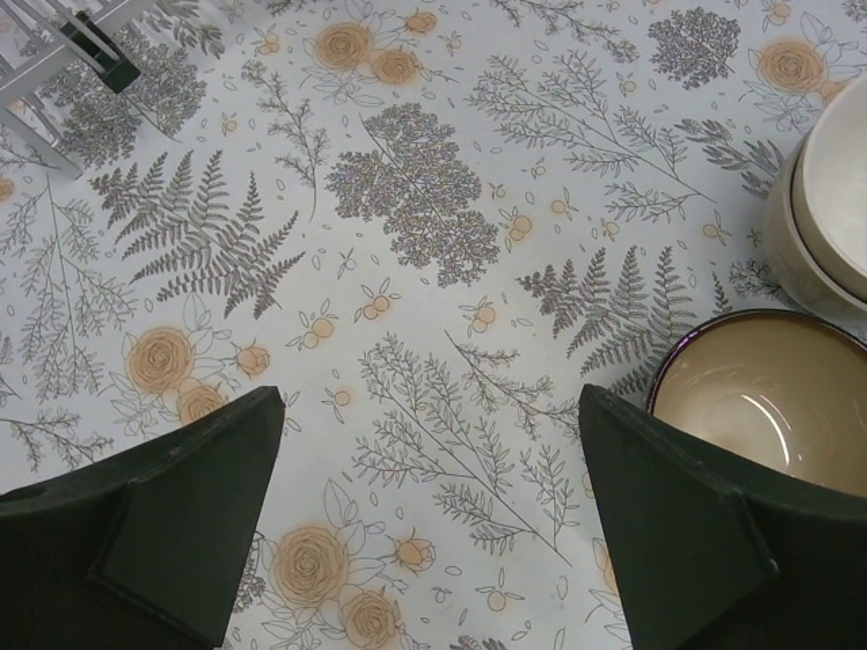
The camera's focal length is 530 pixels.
Operator: Let me know if the white bowl located at column 829, row 195 or the tan bowl located at column 766, row 385 is nearer to the fingertips.
Robot: The tan bowl.
